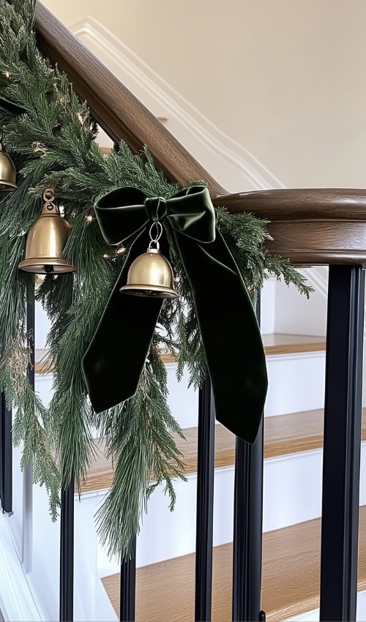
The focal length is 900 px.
Prompt: Report the longest visible dimension of the gold bell at pixel x=47, y=241.
[a] 0.092 m [b] 0.200 m
Response: a

Prompt: Width across the black metal baluster at pixel x=203, y=503, please. I need it in m.
Response: 0.018 m

Prompt: Estimate depth: the green velvet bow.
[a] 0.476 m [b] 0.875 m
Response: b

Prompt: Estimate the actual length of the green velvet bow.
[a] 0.268 m [b] 0.136 m
Response: a

Prompt: i need the depth for the white stair riser at pixel x=277, y=396
[a] 2.013 m [b] 3.301 m
Response: a

Prompt: If I drew a straight line from the green velvet bow at pixel x=210, y=306 to the white stair riser at pixel x=277, y=396, how long would it be?
[a] 1.169 m [b] 0.584 m
Response: a

